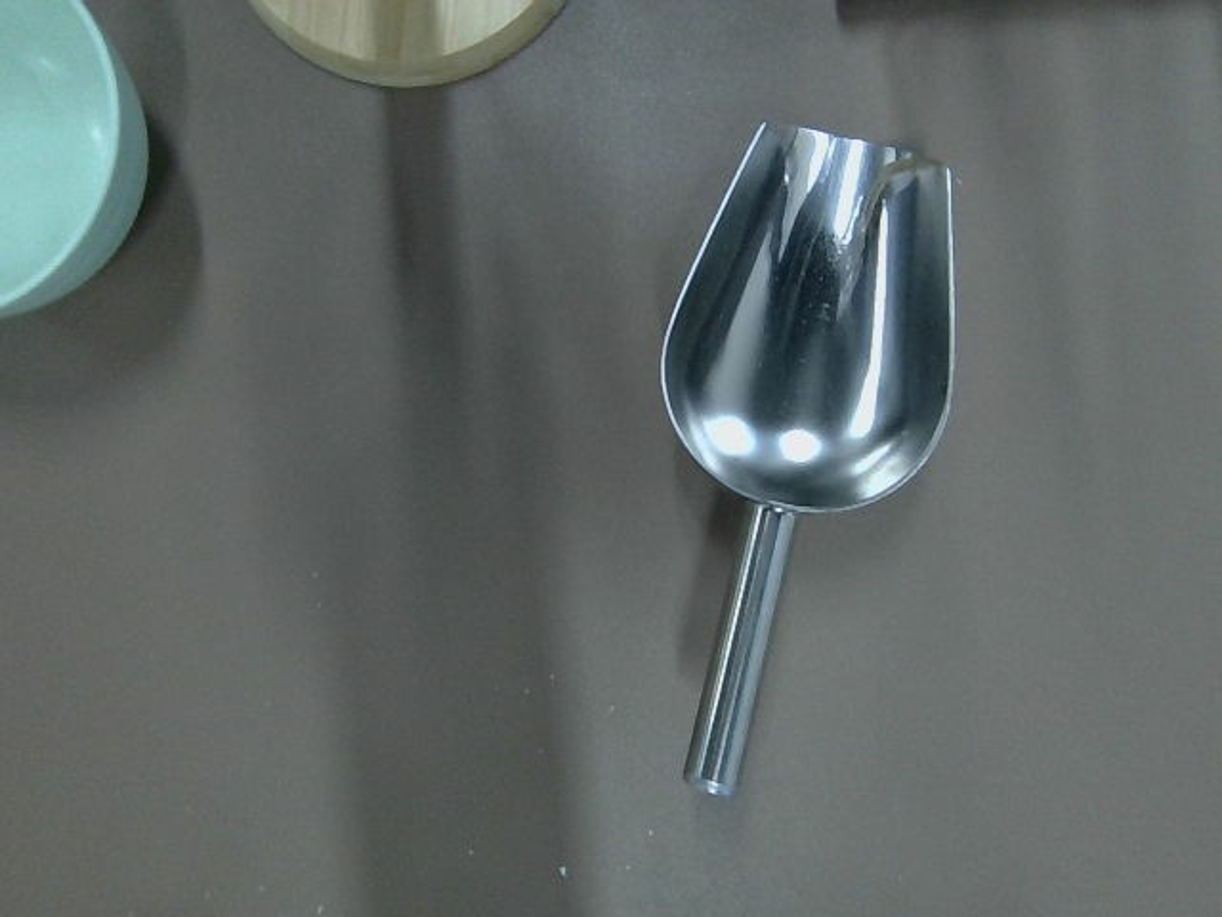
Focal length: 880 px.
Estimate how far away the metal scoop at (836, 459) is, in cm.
28.7
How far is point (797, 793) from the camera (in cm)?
33.3
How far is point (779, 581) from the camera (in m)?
0.289
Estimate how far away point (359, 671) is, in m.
0.343
